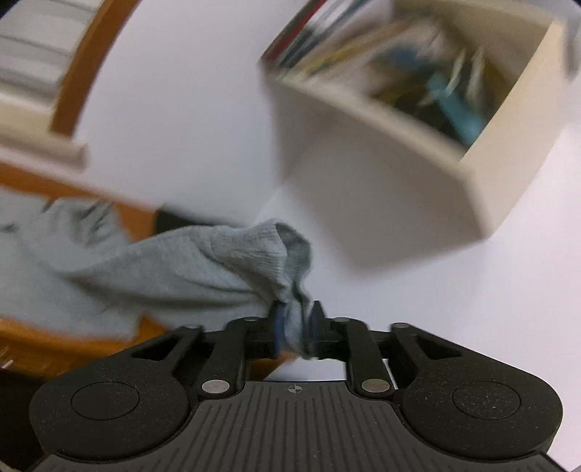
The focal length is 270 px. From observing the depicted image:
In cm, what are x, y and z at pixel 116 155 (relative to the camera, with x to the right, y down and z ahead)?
(-41.9, -21.3, 50.0)

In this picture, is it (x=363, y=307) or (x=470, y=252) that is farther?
(x=363, y=307)

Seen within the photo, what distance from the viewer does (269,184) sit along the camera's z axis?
744mm

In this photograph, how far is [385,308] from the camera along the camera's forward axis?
0.49 m

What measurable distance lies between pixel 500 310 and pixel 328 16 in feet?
2.19

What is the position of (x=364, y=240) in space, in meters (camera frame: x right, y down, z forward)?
(0.137, -0.014, 0.547)

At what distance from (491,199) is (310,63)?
0.44m

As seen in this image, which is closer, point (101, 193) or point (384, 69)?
point (384, 69)

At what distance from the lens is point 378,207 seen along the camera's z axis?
535mm

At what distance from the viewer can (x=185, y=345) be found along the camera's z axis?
73 millimetres

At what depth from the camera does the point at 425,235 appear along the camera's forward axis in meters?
0.46

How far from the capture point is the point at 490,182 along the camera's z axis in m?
0.26

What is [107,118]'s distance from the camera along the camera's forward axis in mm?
435

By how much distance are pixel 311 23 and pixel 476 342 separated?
70.0 cm

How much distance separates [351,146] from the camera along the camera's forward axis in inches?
23.97

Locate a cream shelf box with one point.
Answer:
[418,163]

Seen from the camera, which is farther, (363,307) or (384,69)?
(363,307)

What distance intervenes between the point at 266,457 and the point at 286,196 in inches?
28.28
